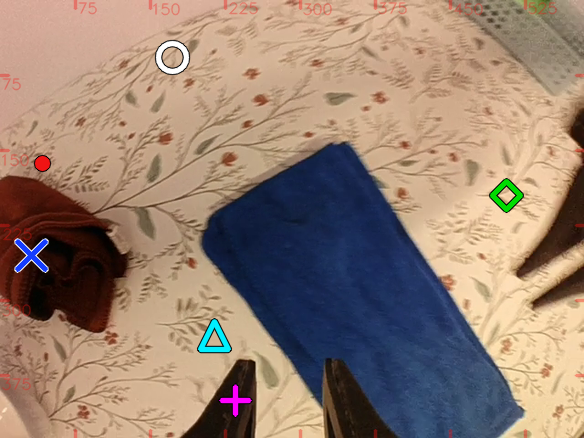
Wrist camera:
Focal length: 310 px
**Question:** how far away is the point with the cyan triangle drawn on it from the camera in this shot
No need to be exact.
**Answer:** around 10 inches

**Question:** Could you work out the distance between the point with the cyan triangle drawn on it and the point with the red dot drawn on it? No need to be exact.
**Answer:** around 11 inches

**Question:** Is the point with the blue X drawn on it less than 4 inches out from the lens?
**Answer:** no

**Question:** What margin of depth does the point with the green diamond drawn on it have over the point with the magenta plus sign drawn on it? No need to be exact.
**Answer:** around 8 inches

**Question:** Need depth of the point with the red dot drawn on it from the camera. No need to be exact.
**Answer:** around 11 inches

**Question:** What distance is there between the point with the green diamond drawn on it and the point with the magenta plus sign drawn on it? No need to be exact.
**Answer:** around 13 inches

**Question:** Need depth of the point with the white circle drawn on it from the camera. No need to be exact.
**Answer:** around 13 inches

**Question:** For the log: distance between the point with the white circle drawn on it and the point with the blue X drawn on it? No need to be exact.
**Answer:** around 11 inches

